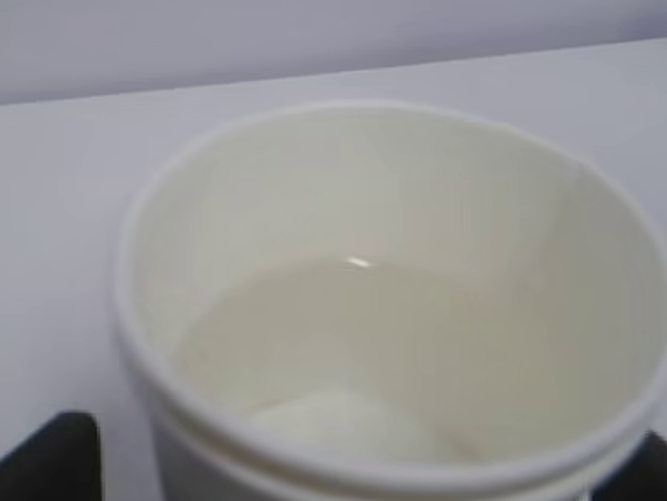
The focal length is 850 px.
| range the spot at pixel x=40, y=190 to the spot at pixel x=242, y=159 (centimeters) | 14.7 |
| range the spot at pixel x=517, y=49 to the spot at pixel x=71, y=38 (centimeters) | 20.2 |
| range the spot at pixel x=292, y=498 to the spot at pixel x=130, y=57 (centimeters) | 25.5 |
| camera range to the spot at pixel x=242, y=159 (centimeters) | 12.9 |
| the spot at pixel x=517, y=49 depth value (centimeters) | 39.3 |
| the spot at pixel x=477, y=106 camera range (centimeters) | 33.3 |
